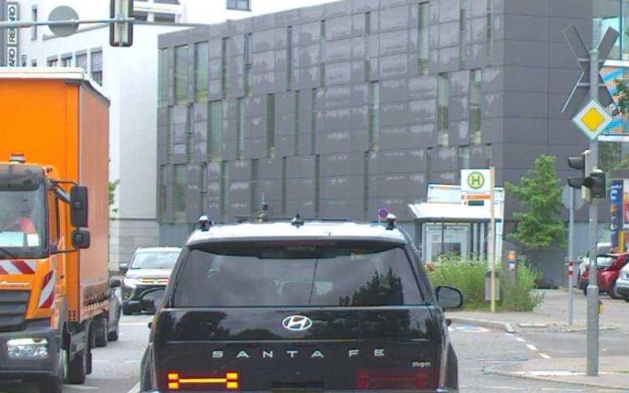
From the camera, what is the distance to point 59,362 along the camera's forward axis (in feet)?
90.1

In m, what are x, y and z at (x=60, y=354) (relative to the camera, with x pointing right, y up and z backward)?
(-2.67, -1.65, -27.57)

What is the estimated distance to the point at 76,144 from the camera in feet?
96.3

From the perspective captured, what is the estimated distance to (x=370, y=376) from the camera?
14328 millimetres

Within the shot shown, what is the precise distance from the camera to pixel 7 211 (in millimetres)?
29195

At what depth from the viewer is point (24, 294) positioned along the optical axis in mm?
27494

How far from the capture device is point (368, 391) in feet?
47.1

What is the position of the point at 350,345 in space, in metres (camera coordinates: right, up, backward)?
(0.20, -0.81, -14.30)

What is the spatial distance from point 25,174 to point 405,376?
547 inches

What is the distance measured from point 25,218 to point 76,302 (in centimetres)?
148

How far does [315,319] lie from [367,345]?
13.1 inches

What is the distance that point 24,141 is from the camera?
29.4m

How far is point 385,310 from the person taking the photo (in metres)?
14.2

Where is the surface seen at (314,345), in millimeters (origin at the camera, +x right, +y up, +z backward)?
(2, -810, -14334)

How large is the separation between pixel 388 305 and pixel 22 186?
14004 mm

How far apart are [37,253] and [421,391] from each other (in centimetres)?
1363

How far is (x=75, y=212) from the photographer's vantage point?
29259 millimetres
